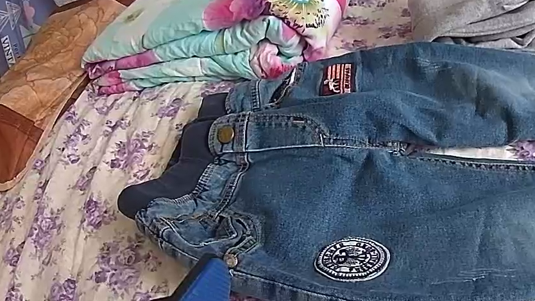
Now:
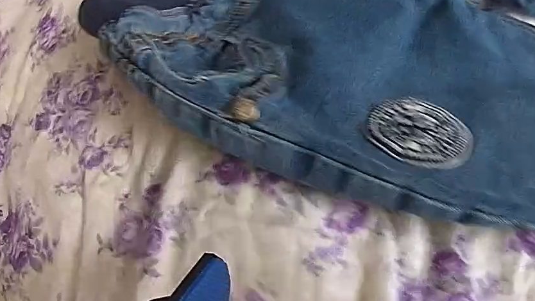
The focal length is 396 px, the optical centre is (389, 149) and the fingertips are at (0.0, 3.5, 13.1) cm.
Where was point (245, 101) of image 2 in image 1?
[230, 255]
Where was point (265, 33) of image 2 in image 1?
[246, 208]
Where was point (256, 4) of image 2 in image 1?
[239, 187]
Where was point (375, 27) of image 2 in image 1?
[320, 190]
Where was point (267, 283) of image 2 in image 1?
out of view
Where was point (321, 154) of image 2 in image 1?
[278, 282]
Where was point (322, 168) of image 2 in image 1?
[281, 291]
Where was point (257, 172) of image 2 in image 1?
[248, 299]
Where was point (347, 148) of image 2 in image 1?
[293, 276]
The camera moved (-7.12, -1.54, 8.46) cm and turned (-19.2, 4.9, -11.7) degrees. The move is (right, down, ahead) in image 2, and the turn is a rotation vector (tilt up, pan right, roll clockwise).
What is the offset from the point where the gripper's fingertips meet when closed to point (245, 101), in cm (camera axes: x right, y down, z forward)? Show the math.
In image 1: (230, 255)
Lens distortion: too large to triangulate
Estimated depth ≈ 15.6 cm
Right of the camera ≈ -6.0 cm
Down from the camera ≈ -2.0 cm
Offset = (right, down, depth) - fingertips = (-6.0, -2.0, 15.6) - (0.0, 3.5, 13.1) = (-6.0, -5.5, 2.5) cm
Is that point where the fingertips would close? no
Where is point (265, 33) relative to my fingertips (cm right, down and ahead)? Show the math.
In image 1: (246, 208)
Lens distortion: too large to triangulate
Estimated depth ≈ 21.1 cm
Right of the camera ≈ -7.1 cm
Down from the camera ≈ -6.6 cm
Offset = (right, down, depth) - fingertips = (-7.1, -6.6, 21.1) - (0.0, 3.5, 13.1) = (-7.1, -10.1, 8.0) cm
Is that point where the fingertips would close? no
